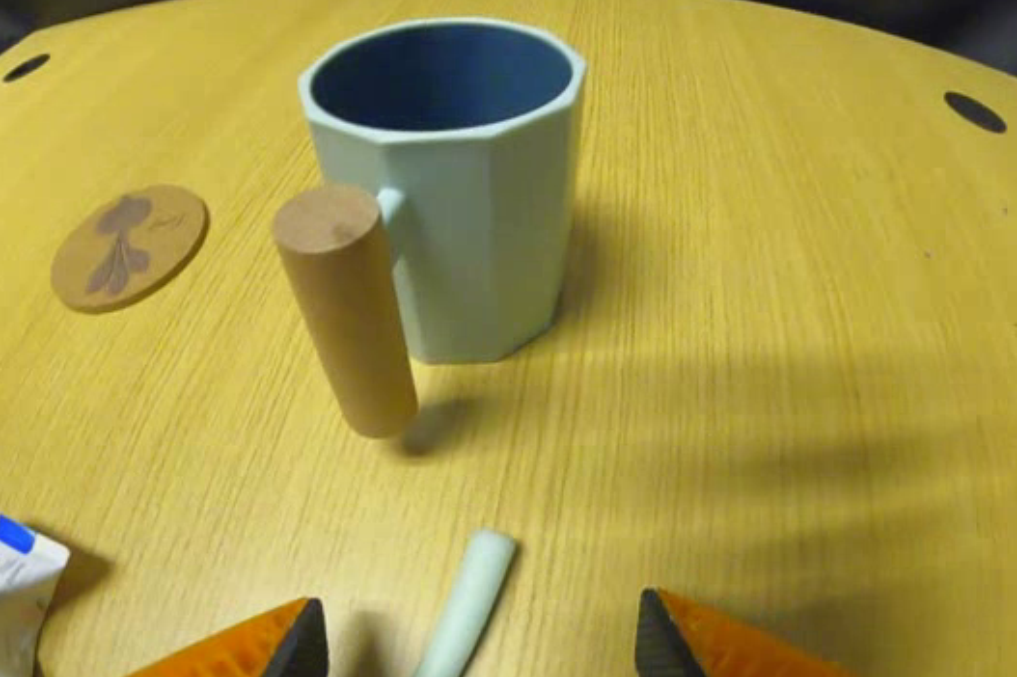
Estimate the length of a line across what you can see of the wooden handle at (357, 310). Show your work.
Actual span ≈ 2.0 cm
Opposite edges: (306, 329), (395, 297)
Span in pixels = √((395 − 306)² + (329 − 297)²) = 95 px
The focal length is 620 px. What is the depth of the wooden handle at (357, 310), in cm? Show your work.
Distance = focal length × actual span ÷ span in pixels = 620 × 2.0 ÷ 95 = 13.1 cm
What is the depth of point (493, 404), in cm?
19.9
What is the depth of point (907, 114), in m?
0.312
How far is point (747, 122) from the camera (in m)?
0.299
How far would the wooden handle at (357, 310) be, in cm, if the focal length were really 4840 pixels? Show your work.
Distance = focal length × actual span ÷ span in pixels = 4840 × 2.0 ÷ 95 = 101.9 cm
